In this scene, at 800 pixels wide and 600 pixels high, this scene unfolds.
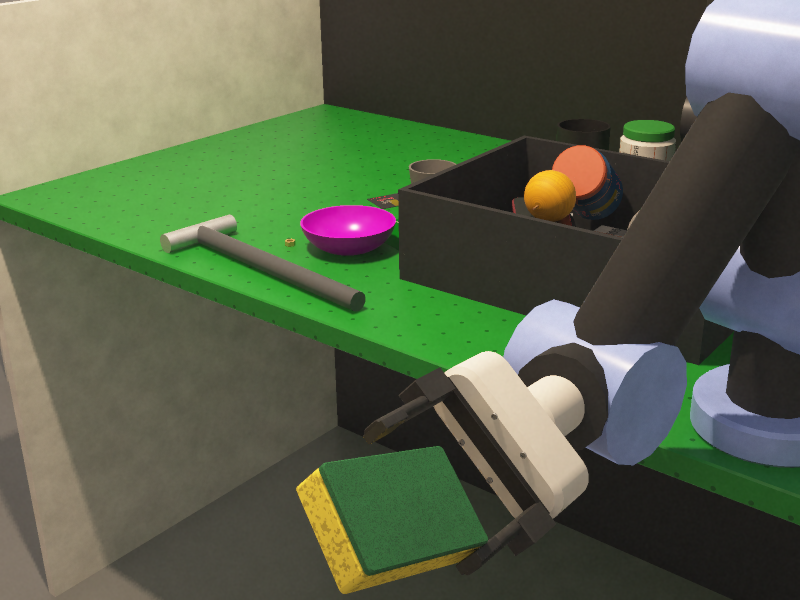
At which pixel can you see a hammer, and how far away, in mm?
(260,260), 1332 mm

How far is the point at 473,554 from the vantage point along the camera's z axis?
25.83 inches

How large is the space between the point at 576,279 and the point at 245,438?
1.263 meters

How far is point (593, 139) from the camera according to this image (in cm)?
158.1

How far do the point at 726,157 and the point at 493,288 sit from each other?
0.470m

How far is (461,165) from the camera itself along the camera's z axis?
53.51 inches

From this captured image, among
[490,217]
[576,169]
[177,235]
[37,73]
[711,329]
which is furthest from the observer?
[37,73]

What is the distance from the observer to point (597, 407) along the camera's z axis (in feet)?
2.700

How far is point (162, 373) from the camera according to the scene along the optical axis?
6.617 feet

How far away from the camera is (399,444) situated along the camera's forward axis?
2380 millimetres

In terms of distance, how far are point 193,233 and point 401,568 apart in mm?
897

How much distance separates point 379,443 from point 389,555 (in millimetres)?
1836

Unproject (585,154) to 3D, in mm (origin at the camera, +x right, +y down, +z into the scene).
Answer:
(235, -184, 1308)

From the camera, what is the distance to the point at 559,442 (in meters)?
0.762

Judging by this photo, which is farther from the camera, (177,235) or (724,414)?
(177,235)

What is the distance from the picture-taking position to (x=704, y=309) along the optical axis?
0.943 metres

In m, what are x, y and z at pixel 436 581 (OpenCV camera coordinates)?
(0.070, 0.539, 1.979)

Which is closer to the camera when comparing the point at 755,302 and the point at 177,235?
the point at 755,302

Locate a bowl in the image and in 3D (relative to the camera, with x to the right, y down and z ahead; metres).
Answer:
[348,226], at (-0.073, -0.104, 1.459)
